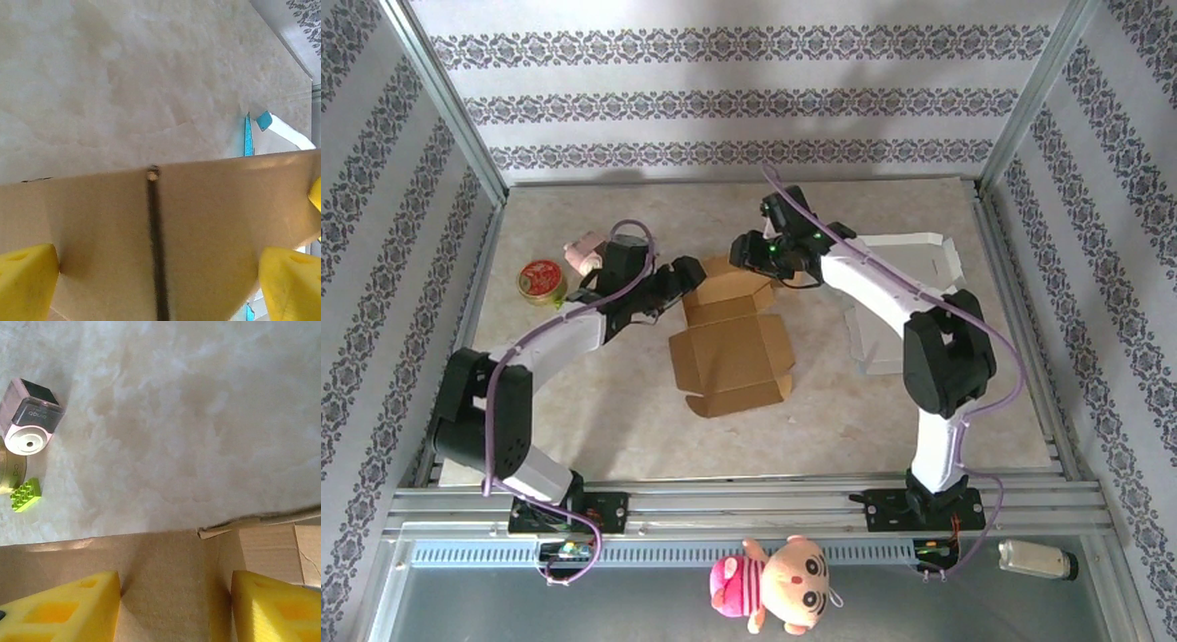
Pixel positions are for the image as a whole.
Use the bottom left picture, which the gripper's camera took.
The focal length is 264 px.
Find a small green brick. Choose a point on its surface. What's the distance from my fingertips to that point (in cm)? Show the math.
Where the fingertips would meet: pixel (175, 583), depth ≈ 9.3 cm
Small green brick: pixel (25, 495), depth ≈ 39.2 cm
Ahead = object depth - fingertip depth = 39.2 - 9.3 = 29.9 cm
Right of the fingertips ≈ -22.3 cm
Down from the fingertips ≈ -1.9 cm
Straight-line distance = √(ahead² + right² + down²) = √(29.9² + (-22.3)² + (-1.9)²) = 37.3 cm
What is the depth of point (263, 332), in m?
0.222
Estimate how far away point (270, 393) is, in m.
0.217
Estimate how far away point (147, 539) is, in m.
0.087
